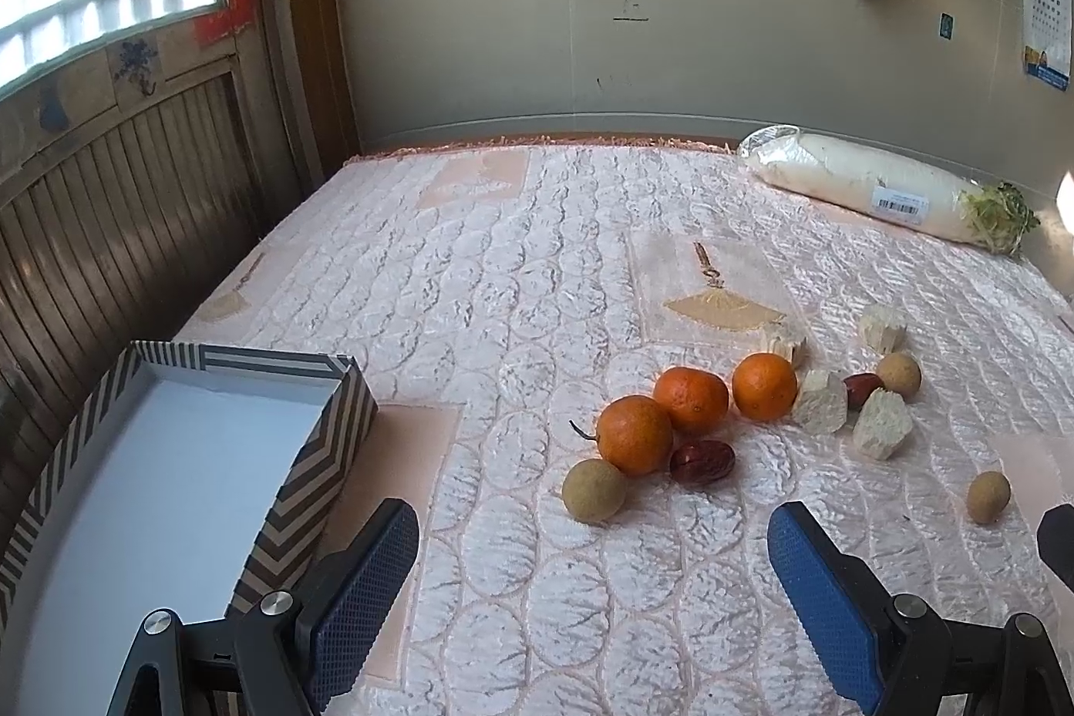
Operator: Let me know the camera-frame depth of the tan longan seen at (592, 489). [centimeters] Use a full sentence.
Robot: The camera sees the tan longan seen at (592, 489) at a depth of 17.5 centimeters.
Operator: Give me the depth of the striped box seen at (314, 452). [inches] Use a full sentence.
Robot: The estimated depth of the striped box seen at (314, 452) from the camera is 6.7 inches.
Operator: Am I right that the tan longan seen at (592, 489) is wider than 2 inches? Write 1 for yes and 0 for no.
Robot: 0
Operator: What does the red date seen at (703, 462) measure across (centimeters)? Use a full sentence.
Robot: To fit around the red date seen at (703, 462), the fingers should spread 1.9 centimeters.
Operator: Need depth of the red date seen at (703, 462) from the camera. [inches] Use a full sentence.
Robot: In camera coordinates, the red date seen at (703, 462) has a depth of 7.3 inches.
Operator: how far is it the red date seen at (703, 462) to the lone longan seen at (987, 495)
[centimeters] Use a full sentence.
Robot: The estimated distance from the lone longan seen at (987, 495) to the red date seen at (703, 462) is 14.7 centimeters.
